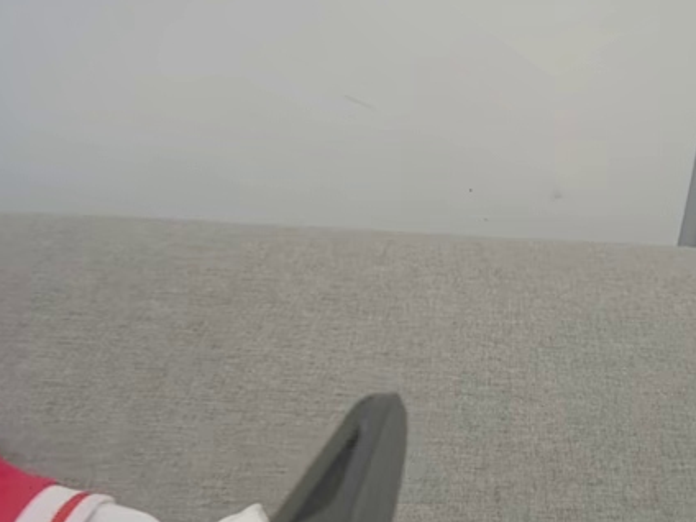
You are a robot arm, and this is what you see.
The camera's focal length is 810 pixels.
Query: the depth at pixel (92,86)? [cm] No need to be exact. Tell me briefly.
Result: Seen from the camera, pixel (92,86) lies at a depth of 58cm.
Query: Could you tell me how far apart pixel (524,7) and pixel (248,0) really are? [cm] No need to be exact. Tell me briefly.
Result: Taking depth into account, pixel (524,7) and pixel (248,0) are 17cm apart.
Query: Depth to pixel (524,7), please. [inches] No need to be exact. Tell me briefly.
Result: From where the picture was taken, pixel (524,7) is about 21in away.
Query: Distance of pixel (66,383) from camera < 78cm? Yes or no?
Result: Yes.
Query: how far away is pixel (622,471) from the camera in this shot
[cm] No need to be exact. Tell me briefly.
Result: Pixel (622,471) lies at roughly 27cm from the camera.
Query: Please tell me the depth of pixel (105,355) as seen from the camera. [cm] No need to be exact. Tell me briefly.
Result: From the viewpoint of this photo, pixel (105,355) is 34cm away.
